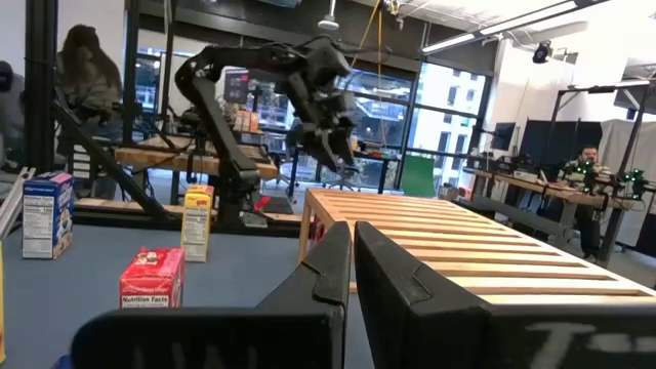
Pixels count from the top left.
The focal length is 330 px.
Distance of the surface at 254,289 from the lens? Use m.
0.529 m
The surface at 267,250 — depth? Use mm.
691 mm
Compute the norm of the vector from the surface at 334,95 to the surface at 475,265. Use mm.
410 mm
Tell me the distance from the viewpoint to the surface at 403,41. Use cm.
388.2 cm
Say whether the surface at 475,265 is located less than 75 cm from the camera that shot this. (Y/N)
Y
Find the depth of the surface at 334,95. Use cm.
61.3 cm
